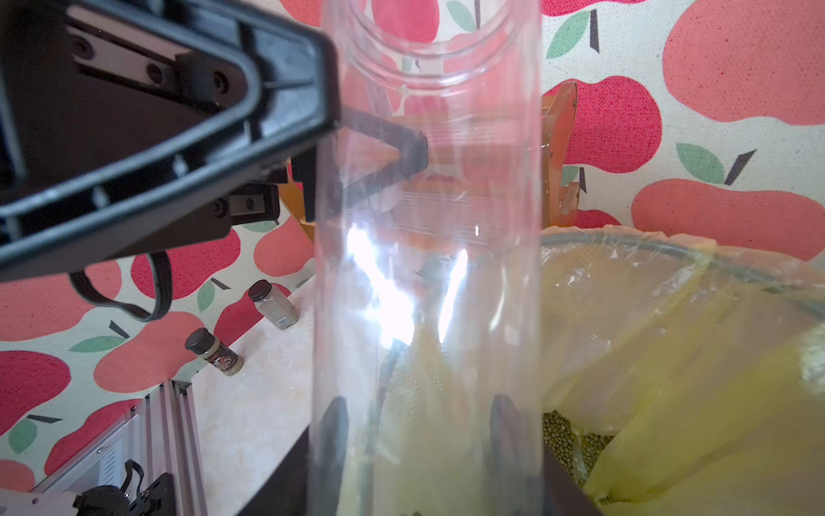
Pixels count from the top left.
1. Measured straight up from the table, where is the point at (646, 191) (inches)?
3.6 inches
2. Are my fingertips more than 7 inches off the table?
yes
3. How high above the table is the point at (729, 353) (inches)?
9.2 inches
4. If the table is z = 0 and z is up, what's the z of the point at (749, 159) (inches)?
5.9 inches
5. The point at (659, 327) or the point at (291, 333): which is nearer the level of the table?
the point at (291, 333)
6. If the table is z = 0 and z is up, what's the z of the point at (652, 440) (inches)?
5.7 inches
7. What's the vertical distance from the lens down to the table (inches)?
16.8 inches
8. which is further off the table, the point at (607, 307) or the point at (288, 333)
the point at (607, 307)
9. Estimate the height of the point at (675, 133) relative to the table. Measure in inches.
6.9 inches
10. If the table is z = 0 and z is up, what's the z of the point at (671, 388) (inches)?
7.2 inches
